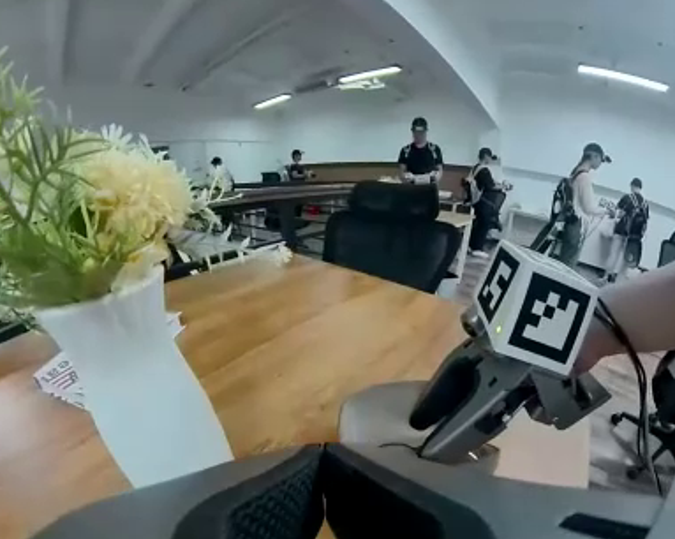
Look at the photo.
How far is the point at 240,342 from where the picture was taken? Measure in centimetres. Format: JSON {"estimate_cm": 45.6}
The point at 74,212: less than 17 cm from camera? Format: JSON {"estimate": true}
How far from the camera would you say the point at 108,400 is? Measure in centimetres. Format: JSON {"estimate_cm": 11.7}
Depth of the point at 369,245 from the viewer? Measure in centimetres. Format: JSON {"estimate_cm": 105.3}
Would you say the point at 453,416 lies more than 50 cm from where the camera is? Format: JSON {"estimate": false}
